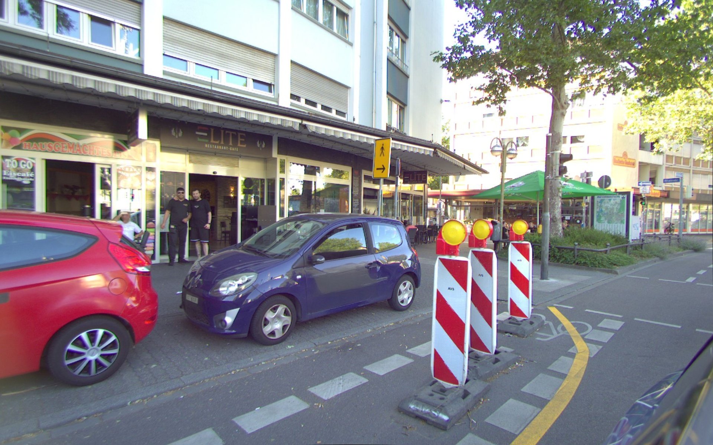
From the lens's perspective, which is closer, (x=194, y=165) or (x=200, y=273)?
(x=200, y=273)

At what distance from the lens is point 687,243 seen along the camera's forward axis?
1616 cm

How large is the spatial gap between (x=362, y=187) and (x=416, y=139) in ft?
11.7

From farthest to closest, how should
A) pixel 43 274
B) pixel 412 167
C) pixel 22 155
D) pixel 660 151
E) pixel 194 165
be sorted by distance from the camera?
pixel 660 151 → pixel 412 167 → pixel 194 165 → pixel 22 155 → pixel 43 274

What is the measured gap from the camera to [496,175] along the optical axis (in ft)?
108

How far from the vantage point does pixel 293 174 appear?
37.0 ft

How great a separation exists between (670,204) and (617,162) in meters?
13.9

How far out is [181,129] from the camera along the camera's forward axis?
29.7ft

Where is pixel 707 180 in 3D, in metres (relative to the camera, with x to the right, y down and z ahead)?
(34.76, -3.58, 35.96)

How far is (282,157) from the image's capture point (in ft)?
36.0

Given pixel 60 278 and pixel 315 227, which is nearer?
pixel 60 278

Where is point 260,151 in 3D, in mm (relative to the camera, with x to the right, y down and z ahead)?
(-2587, -1828, 10456)

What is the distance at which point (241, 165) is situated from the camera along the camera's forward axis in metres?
10.9

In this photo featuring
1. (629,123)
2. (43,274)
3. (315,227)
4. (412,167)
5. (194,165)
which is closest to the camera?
(43,274)

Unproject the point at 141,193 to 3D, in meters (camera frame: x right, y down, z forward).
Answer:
(-4.85, -0.55, 8.51)

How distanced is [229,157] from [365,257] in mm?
6910

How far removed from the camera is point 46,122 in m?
7.37

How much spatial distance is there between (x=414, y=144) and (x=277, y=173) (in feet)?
14.2

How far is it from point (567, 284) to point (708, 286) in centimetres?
291

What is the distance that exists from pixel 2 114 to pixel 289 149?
6.30 meters

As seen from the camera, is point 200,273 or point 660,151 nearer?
point 200,273

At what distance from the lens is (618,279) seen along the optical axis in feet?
28.5

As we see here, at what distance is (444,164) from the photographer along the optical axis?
57.9 feet
